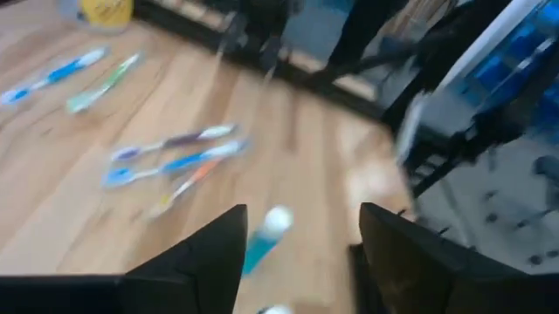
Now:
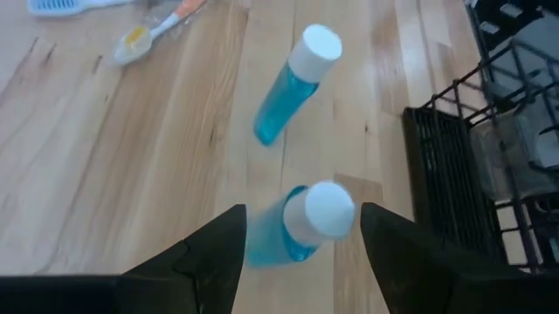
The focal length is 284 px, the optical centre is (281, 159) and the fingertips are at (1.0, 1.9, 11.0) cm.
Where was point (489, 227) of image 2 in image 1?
out of view
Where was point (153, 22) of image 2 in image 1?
[174, 188]
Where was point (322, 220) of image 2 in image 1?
out of view
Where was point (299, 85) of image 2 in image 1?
[264, 242]
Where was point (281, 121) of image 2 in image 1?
[254, 261]
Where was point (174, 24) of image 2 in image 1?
[188, 187]
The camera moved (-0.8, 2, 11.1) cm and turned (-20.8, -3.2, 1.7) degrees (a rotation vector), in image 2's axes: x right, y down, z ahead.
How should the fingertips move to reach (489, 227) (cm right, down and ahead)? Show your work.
Match in image 1: out of view, so can't triangulate
Depth ≈ 26.0 cm
Right of the camera ≈ 19.4 cm
Down from the camera ≈ 6.3 cm
From the fingertips = (right, down, depth) - fingertips = (19.4, 6.3, 26.0) - (1.0, 1.9, 11.0) = (18.4, 4.4, 15.0) cm
Would closing now pinch that exact spot? no
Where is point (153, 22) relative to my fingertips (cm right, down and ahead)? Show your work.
Match in image 1: (174, 188)
Lens distortion: small
With the camera's turn undone = (174, 188) rotated by (20.8, 3.2, -1.7) degrees = (189, 87)
Parallax in y = 87 - 22 = 65 px
Pixels from centre = 87 - 159 = -72 px
Depth = (focal length * move down - pixels from centre * move ahead) / parallax = (284 * 2 - (-72) * 11.1) / 65 = (568 - (-799.2)) / 65 = 1367.2 / 65 = 21.0 cm
Right of the camera ≈ -9.6 cm
Down from the camera ≈ -10.4 cm
From the fingertips = (right, down, depth) - fingertips = (-9.6, -10.4, 21.0) - (1.0, 1.9, 11.0) = (-10.6, -12.3, 10.0) cm
Would closing now pinch that exact spot? no
